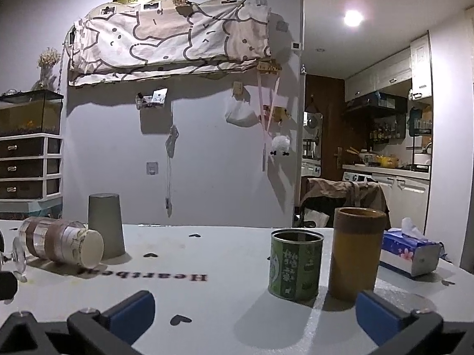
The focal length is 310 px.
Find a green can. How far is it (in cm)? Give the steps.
Position in the image: (296, 251)
Opposite edges: (270, 262), (320, 267)
Size in the image = √((320 - 270)² + (267 - 262)²) = 50 px
Physical size ≈ 6.7 cm
Depth = focal length · physical size / size in the image = 310 · 6.7 / 50 = 41.5 cm
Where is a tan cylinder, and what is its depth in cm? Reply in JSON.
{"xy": [359, 228], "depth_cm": 38.5}
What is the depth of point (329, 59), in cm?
280.3
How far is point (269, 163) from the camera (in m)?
1.405
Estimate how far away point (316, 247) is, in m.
0.401
